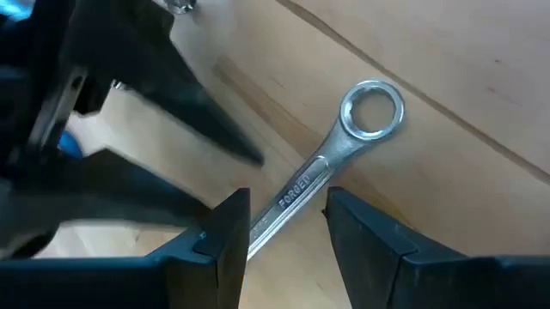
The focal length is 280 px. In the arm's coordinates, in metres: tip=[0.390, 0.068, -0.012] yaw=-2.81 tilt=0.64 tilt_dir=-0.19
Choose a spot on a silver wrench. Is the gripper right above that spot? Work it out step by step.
Silver wrench: at (297, 190)
Going straight down, the gripper lands at: (301, 200)
Offset right in the image ≈ -0.001 m
Offset up in the image ≈ 0.003 m
Image right, in the arm's axes = (cos(yaw), sin(yaw)) = (cos(-2.81), sin(-2.81)) = (-0.946, -0.326)
Image up, in the arm's axes = (-sin(yaw), cos(yaw)) = (0.326, -0.946)
Move = offset right × image right + offset up × image up = -0.001 × (-0.946, -0.326) + 0.003 × (0.326, -0.946) = (0.002, -0.003) m
New position = tip + move = (0.390, 0.068) + (0.002, -0.003) = (0.392, 0.065) m
Distance to move = √(0.002² + (-0.003)²) = 0.004 m
Lined up (within 0.02 m)? 0.004 < 0.02, so yes
